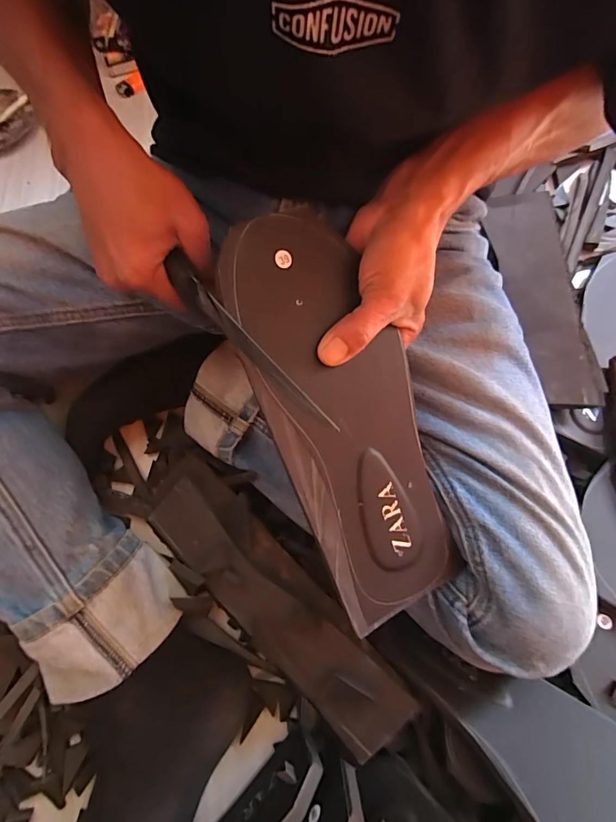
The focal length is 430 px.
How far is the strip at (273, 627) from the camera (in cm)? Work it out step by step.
Endpoints: (165, 475), (394, 739)
Real span ≈ 28.5 cm
Span in the image = √((394 − 165)² + (739 − 475)²) = 349 px
Distance = focal length × real span / span in the image = 430 × 28.5 / 349 = 35.1 cm
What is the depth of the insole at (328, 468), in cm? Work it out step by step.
Endpoints: (258, 217), (419, 600)
Real span ≈ 26.3 cm
Span in the image = √((419 − 258)² + (600 − 217)²) = 415 px
Distance = focal length × real span / span in the image = 430 × 26.3 / 415 = 27.3 cm
